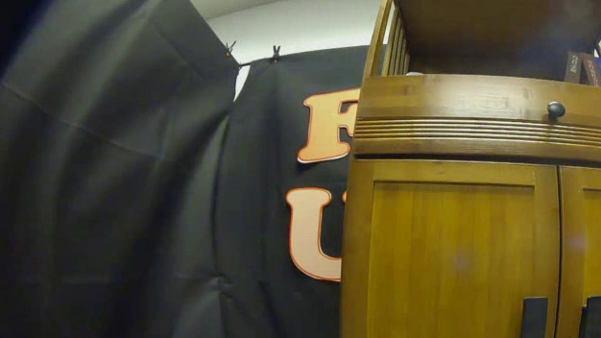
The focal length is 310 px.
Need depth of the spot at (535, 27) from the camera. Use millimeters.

The depth is 596 mm.

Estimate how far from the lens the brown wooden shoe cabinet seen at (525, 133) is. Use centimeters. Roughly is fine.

Roughly 33 cm from the viewpoint.

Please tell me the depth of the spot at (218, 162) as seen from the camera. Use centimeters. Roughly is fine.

115 cm.

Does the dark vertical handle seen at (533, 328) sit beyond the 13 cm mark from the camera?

yes

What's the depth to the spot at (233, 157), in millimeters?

Somewhere near 1168 mm.

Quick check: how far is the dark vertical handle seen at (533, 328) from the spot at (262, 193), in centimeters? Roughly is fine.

I'd say 97 cm.

